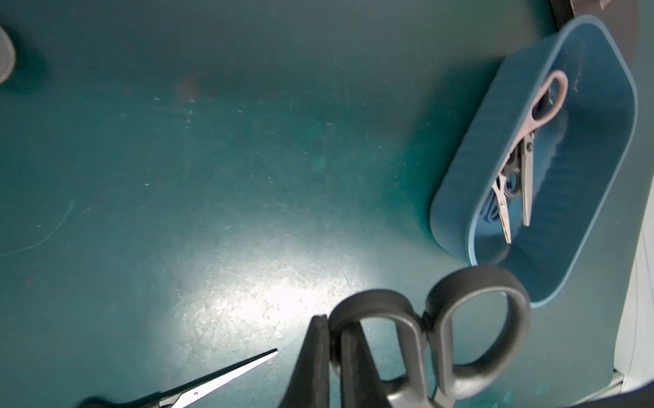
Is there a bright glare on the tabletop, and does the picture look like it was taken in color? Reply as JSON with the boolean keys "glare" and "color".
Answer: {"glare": true, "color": true}
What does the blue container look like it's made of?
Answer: The blue container seems to be made of plastic.
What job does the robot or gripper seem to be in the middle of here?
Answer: Sorting scissors into a bin
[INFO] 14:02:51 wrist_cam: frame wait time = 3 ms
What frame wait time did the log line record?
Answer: 3 ms
What is the depth value of the spot at 197,196?
Answer: 19.3 cm
What's the depth of the spot at 209,75 in this frame?
Answer: 17.8 cm
